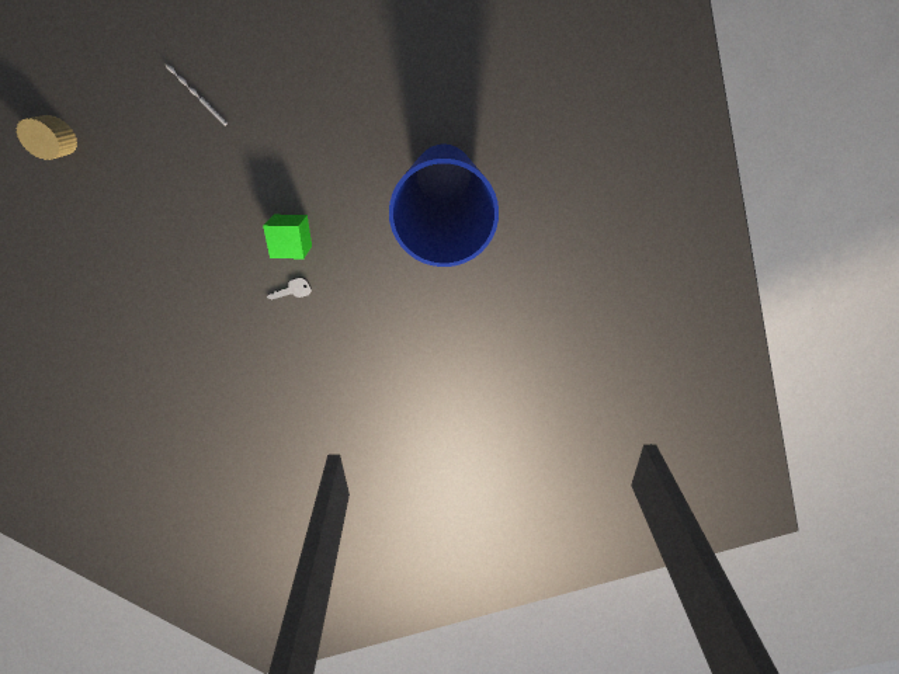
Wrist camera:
Question: From the wrist camera view, is the cup near (444, 208) on the gripper's left side? True or false?
Answer: True.

Question: Along the approach vector, what's the offset from the TCP to the drill bit near (201, 98)? In inches, please. Digits only.
Answer: 12.9

Question: What is the Euclidean distance from the gripper fingertips to the spot at (263, 204)? In inches, please. Digits only.
Answer: 14.9

Question: How much more forward travel do the fingers need to be level with the spot at (573, 298)? In inches, please. Digits only.
Answer: 13.0

Question: Distance between end-effector fingertips and the key near (294, 288)? In inches, please. Digits only.
Answer: 15.1

